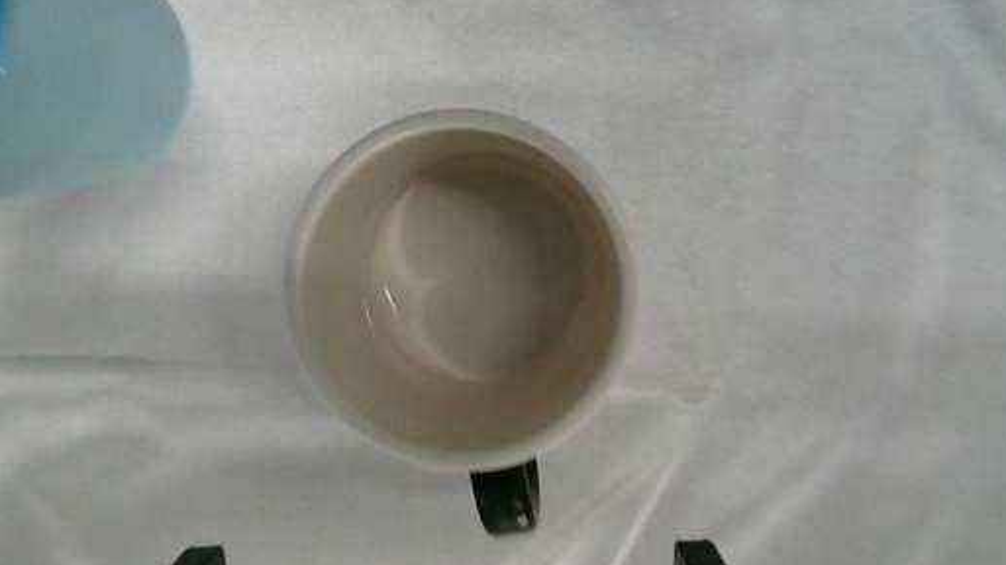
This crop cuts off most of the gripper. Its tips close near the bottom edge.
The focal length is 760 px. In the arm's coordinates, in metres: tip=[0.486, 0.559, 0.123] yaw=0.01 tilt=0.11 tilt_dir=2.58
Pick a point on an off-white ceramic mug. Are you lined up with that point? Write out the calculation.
Off-white ceramic mug: pixel (457, 265)
Where the gripper would land: (486, 469)
Gap right in the image ≈ -0.013 m
Gap up in the image ≈ 0.058 m
Image right, in the arm's axes = (cos(yaw), sin(yaw)) = (cos(0.01), sin(0.01)) = (1.000, 0.010)
Image up, in the arm's axes = (-sin(yaw), cos(yaw)) = (-0.010, 1.000)
Move = gap right × image right + gap up × image up = -0.013 × (1.000, 0.010) + 0.058 × (-0.010, 1.000) = (-0.014, 0.058) m
New position = tip + move = (0.486, 0.559) + (-0.014, 0.058) = (0.472, 0.617) m
Distance to move = √((-0.014)² + 0.058²) = 0.060 m
Lined up (within 0.02 m)? 0.060 ≥ 0.02, so no
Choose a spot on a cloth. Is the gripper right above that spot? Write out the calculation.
Cloth: pixel (824, 30)
Where the gripper would land: (486, 469)
Gap right in the image ≈ 0.114 m
Gap up in the image ≈ 0.138 m
Image right, in the arm's axes = (cos(yaw), sin(yaw)) = (cos(0.01), sin(0.01)) = (1.000, 0.010)
Image up, in the arm's axes = (-sin(yaw), cos(yaw)) = (-0.010, 1.000)
Move = gap right × image right + gap up × image up = 0.114 × (1.000, 0.010) + 0.138 × (-0.010, 1.000) = (0.113, 0.139) m
New position = tip + move = (0.486, 0.559) + (0.113, 0.139) = (0.599, 0.698) m
Distance to move = √(0.113² + 0.139²) = 0.179 m
Lined up (within 0.02 m)? 0.179 ≥ 0.02, so no
